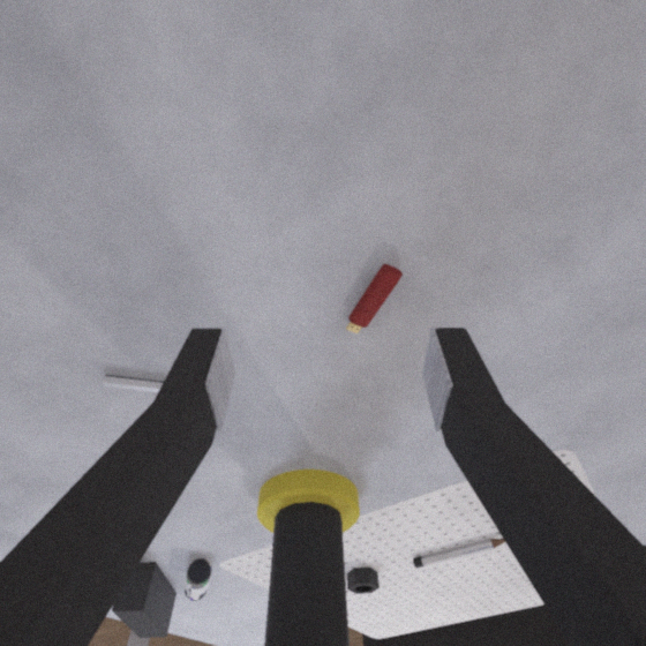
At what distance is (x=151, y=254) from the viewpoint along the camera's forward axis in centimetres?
21.0

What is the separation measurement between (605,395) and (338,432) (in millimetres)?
192

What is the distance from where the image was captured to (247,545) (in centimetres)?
42.7

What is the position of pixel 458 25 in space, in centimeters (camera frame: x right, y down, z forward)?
(5.1, -11.2, 15.2)

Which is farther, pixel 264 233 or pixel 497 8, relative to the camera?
pixel 264 233

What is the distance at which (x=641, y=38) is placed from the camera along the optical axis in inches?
6.13

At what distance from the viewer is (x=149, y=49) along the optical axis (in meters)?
0.155

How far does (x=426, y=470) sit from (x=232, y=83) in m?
0.311

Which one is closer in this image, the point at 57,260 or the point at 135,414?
the point at 57,260

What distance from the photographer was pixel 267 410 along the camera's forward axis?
0.951 feet

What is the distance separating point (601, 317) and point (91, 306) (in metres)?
0.299

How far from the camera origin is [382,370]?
0.267 m

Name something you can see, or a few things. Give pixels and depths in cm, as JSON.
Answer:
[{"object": "nut", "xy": [362, 580], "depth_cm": 45.8}, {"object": "plug", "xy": [374, 298], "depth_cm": 22.1}, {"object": "block", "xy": [147, 601], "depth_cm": 42.3}, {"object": "hex key", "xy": [132, 383], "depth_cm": 26.2}, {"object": "battery", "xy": [197, 579], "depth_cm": 42.9}, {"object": "pencil", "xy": [457, 551], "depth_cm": 43.2}]

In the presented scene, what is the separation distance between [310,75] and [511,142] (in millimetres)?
92

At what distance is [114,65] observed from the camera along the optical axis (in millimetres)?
158

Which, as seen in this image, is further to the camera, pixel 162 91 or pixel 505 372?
pixel 505 372

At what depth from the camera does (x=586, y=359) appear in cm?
26.4

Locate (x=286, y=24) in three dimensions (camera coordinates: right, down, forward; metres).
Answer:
(-0.014, -0.111, 0.151)
